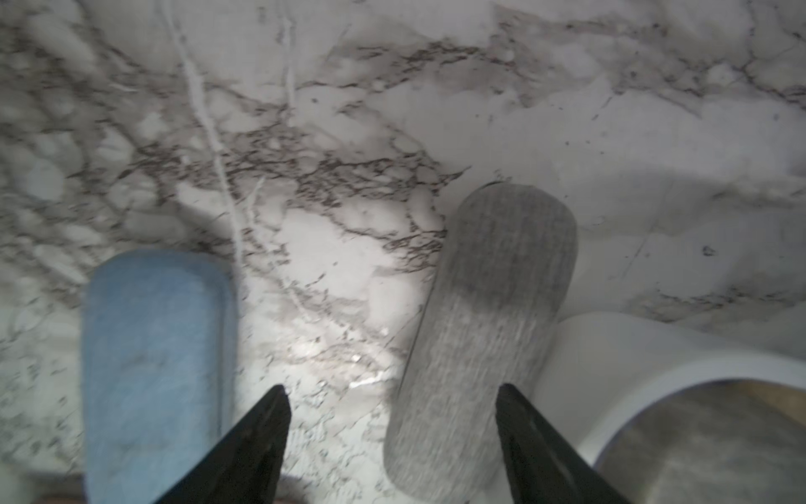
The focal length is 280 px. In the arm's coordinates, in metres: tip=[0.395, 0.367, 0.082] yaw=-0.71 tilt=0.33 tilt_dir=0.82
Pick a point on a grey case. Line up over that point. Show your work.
Grey case: pixel (488, 332)
Where the gripper would land: (394, 323)
Offset right in the picture: about 0.041 m
Offset up in the picture: about 0.010 m, ignoring height (the point only appears below the landing spot because of the viewpoint)
Picture right, in the arm's axes = (cos(yaw), sin(yaw)) = (cos(-0.71), sin(-0.71)) = (0.758, -0.652)
Picture up, in the arm's axes = (-sin(yaw), cos(yaw)) = (0.652, 0.758)
Move = offset right * picture right + offset up * picture up = 0.041 * (0.758, -0.652) + 0.010 * (0.652, 0.758) = (0.038, -0.019) m
New position = tip + move = (0.395, 0.367) + (0.038, -0.019) = (0.433, 0.348) m
Distance to move = sqrt(0.038^2 + (-0.019)^2) = 0.042 m
Lined up before the move (within 0.02 m)? 0.042 >= 0.02, so no
